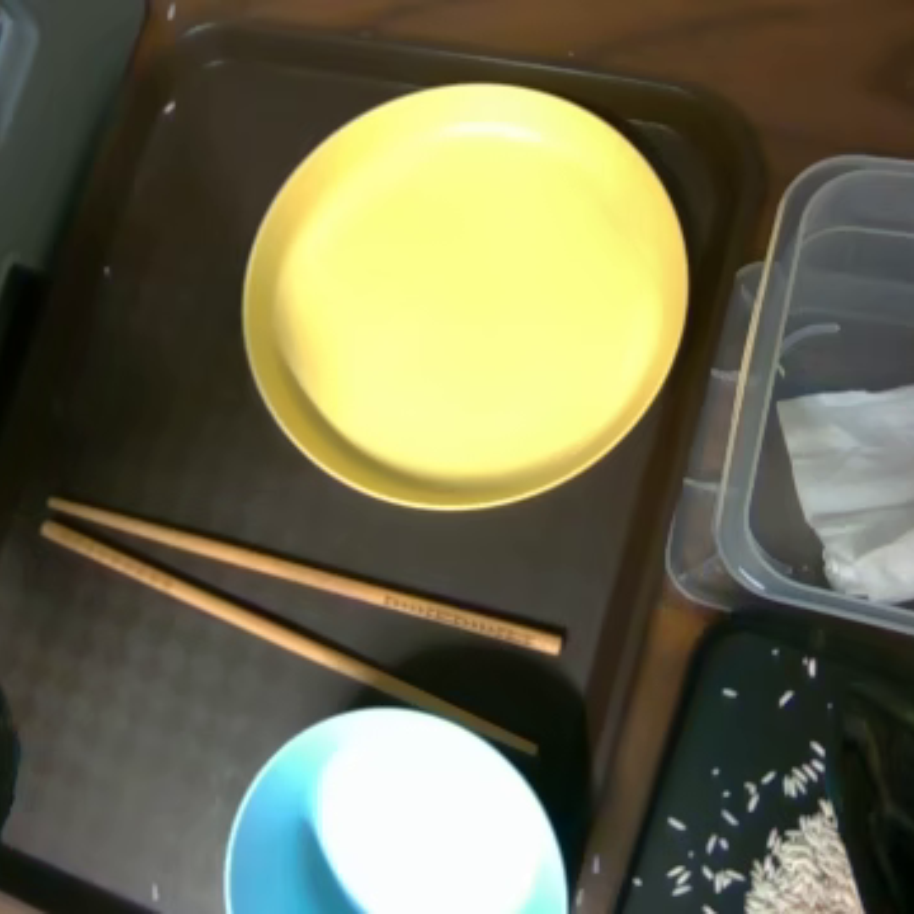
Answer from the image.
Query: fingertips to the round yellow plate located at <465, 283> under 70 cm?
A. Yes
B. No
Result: A
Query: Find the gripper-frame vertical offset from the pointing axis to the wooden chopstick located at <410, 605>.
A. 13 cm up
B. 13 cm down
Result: B
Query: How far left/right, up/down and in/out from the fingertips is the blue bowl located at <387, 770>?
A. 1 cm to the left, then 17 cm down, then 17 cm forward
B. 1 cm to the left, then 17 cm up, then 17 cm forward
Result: A
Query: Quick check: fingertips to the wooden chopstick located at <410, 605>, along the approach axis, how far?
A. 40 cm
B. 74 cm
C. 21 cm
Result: C
